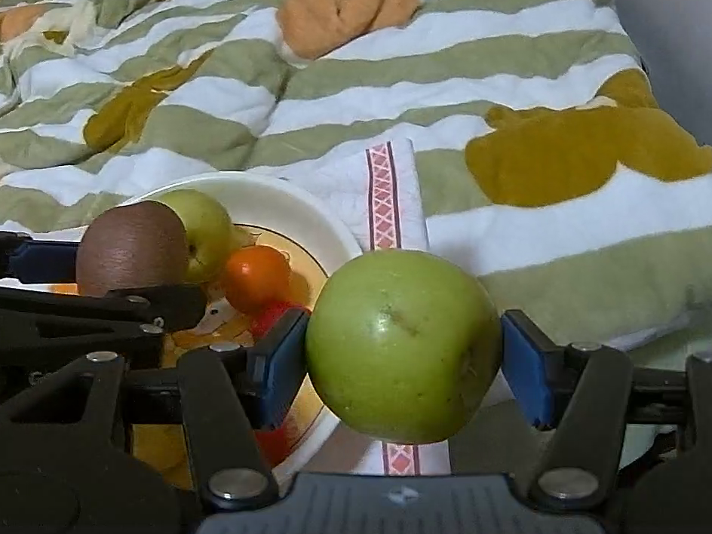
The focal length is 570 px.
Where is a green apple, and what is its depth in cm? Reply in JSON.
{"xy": [403, 341], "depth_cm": 11.4}
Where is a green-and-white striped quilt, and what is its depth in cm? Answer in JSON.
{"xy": [43, 105], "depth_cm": 77.7}
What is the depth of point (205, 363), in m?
0.09
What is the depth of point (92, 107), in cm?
75.1
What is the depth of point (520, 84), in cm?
67.5
